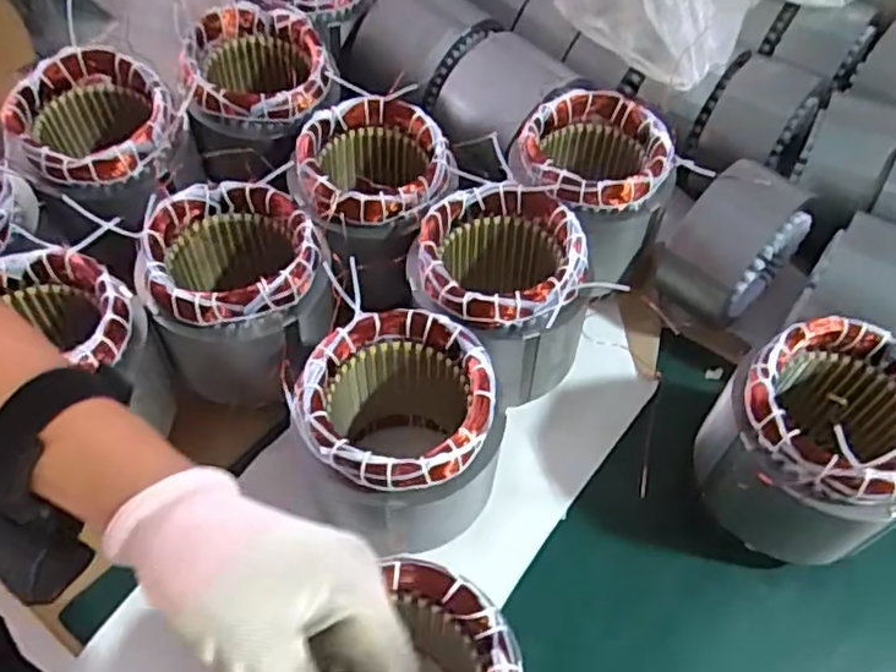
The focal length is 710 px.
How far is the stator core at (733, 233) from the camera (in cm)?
68.7
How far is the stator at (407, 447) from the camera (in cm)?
55.7
